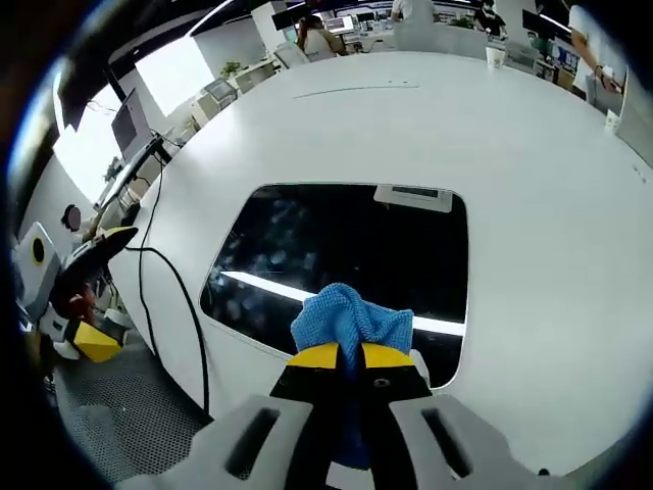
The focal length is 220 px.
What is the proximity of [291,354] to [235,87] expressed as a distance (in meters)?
3.908

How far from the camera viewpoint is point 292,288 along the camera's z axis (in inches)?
6.27

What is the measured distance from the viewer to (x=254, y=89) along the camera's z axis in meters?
0.733

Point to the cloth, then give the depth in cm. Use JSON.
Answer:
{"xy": [353, 320], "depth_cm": 11.1}

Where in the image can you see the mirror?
(337,245)

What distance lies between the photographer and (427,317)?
0.407 ft

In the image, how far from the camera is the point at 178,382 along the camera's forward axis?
13.8 cm

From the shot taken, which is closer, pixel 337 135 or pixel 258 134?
pixel 337 135

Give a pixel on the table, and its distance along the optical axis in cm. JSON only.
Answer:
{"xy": [409, 123], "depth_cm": 25.4}

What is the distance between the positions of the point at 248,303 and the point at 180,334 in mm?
104

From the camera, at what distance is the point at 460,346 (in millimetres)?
109

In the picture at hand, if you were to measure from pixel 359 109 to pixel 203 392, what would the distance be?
43.4 cm

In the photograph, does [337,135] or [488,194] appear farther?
[337,135]

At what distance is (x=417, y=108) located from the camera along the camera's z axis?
10.85 inches

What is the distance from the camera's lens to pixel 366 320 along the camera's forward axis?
11.1cm

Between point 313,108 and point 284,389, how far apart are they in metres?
0.439

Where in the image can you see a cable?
[188, 298]

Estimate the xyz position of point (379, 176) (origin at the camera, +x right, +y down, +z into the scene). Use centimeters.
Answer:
(4.0, -7.3, 20.6)

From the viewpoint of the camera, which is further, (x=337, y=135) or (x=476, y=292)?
(x=337, y=135)

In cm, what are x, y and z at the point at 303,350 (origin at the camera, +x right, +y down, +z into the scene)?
(-1.8, 5.0, 9.5)

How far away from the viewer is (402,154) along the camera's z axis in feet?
0.713
